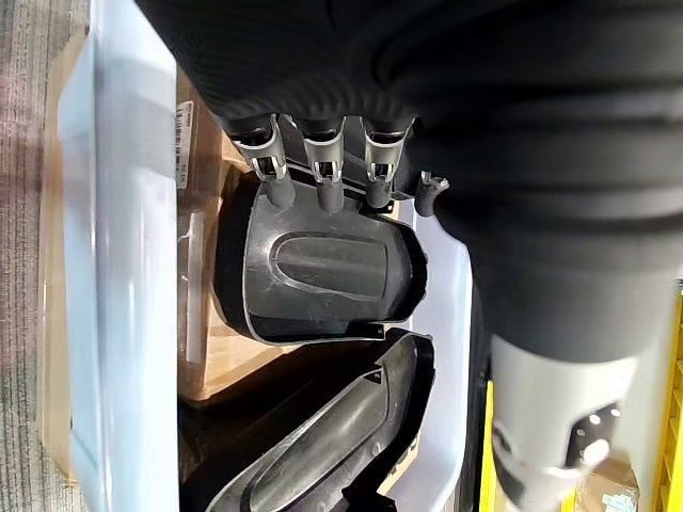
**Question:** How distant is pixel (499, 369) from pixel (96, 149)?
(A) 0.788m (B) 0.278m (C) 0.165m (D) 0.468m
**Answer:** (C)

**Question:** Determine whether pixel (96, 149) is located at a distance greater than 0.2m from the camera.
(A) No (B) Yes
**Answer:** (A)

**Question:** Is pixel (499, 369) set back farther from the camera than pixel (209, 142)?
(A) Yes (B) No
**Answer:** (B)

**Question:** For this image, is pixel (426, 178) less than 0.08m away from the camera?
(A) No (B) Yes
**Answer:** (A)

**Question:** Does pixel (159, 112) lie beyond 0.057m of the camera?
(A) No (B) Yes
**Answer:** (B)

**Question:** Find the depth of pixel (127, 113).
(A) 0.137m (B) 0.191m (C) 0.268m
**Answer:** (A)

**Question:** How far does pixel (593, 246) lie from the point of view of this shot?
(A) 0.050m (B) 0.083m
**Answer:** (A)

